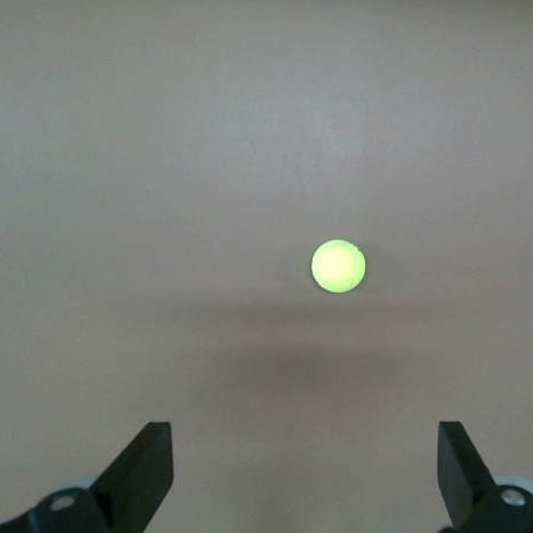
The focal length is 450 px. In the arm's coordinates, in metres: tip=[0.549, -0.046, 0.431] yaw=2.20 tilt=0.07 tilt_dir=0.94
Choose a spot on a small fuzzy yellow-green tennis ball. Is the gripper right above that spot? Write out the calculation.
Small fuzzy yellow-green tennis ball: at (337, 265)
Spot straight below the gripper: (319, 260)
Gap right in the picture ≈ 0.021 m
Gap up in the picture ≈ -0.005 m
Picture right, in the arm's axes = (cos(yaw), sin(yaw)) = (cos(2.20), sin(2.20)) = (-0.589, 0.808)
Picture up, in the arm's axes = (-sin(yaw), cos(yaw)) = (-0.808, -0.589)
Move = gap right × picture right + gap up × picture up = 0.021 × (-0.589, 0.808) + (-0.005) × (-0.808, -0.589) = (-0.008, 0.020) m
Target = tip + move = (0.549, -0.046) + (-0.008, 0.020) = (0.541, -0.026) m
Distance to move = √((-0.008)² + 0.020²) = 0.022 m
Lined up (within 0.02 m)? 0.022 ≥ 0.02, so no
